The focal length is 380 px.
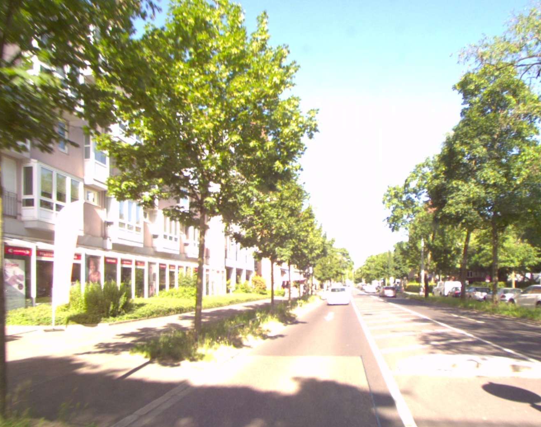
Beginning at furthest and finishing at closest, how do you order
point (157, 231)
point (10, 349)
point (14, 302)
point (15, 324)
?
point (157, 231), point (14, 302), point (15, 324), point (10, 349)

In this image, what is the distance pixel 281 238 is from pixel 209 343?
871cm

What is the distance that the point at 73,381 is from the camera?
18.7 feet

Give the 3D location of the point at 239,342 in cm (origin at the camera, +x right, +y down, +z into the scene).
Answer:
(-90, 338, 945)

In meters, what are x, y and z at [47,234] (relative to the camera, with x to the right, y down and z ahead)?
(-10.04, 1.01, 17.19)

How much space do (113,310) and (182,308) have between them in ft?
15.0

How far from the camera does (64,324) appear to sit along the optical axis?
10933 millimetres

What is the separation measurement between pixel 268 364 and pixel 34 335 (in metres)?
7.03

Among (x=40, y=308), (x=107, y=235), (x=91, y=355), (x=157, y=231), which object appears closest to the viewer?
(x=91, y=355)

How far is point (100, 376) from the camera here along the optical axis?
6.00 m

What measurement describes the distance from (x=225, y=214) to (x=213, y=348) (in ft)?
11.5

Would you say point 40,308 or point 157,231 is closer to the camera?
point 40,308

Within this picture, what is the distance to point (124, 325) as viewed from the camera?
12.4 metres

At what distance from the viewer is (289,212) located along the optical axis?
18539 millimetres

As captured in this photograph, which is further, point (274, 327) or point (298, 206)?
point (298, 206)

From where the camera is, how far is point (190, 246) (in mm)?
32422

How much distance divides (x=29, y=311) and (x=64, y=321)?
427 cm

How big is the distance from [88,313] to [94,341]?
282 cm

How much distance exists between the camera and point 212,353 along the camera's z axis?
7.87m

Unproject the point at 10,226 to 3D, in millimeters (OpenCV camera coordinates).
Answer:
(-10381, 621, 15416)

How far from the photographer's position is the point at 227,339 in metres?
9.06

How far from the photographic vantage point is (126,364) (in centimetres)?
697

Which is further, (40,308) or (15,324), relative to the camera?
(40,308)
